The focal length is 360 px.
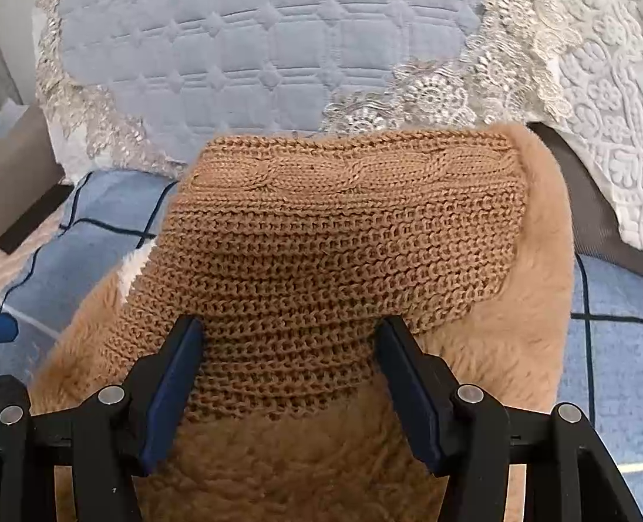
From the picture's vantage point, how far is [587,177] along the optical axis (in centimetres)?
28.8

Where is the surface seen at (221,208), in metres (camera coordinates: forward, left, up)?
(0.133, 0.038, 0.020)

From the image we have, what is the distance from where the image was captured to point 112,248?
37.7 cm

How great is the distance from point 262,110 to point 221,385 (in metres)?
0.295

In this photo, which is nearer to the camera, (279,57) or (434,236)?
(434,236)

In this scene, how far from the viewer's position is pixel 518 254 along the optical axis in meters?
0.136

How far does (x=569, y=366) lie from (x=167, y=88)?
0.500 m

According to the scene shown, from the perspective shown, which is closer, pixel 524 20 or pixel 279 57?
pixel 524 20

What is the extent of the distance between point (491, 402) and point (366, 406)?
4.8cm

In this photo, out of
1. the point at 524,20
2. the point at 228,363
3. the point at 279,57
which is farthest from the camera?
the point at 279,57

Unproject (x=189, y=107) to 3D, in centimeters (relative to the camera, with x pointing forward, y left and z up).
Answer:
(35.7, 14.5, 17.1)

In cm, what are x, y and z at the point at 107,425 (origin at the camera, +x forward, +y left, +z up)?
(6.1, 4.4, -3.6)

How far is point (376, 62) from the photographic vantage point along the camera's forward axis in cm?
27.6

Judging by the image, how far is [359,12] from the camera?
25.3cm

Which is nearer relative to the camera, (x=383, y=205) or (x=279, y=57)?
(x=383, y=205)

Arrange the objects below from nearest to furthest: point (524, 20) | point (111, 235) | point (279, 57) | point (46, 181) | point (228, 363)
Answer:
point (228, 363), point (524, 20), point (279, 57), point (111, 235), point (46, 181)

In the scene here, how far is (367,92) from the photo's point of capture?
29.6 centimetres

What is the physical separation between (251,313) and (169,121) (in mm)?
351

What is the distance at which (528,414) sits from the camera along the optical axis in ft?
0.250

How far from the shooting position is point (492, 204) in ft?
0.463

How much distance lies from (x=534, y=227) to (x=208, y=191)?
0.459 ft

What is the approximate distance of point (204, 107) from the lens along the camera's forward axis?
35.2cm

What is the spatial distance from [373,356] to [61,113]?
556mm
